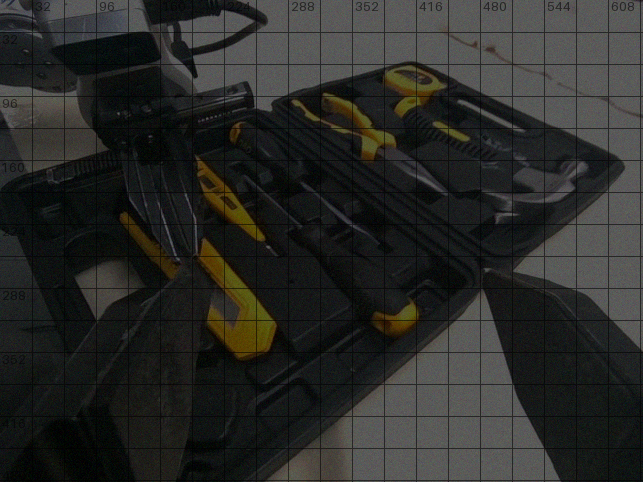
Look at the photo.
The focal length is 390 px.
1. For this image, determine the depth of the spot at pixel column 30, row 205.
24.1 centimetres
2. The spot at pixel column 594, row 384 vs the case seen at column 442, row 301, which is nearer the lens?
The spot at pixel column 594, row 384
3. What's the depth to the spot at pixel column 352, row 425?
18.0 centimetres
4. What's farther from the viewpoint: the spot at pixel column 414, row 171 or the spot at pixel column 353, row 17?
The spot at pixel column 353, row 17
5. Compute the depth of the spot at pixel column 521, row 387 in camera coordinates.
8.2 centimetres
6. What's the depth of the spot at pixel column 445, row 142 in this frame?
31.7 centimetres
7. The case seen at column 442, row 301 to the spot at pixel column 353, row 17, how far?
55.9 centimetres
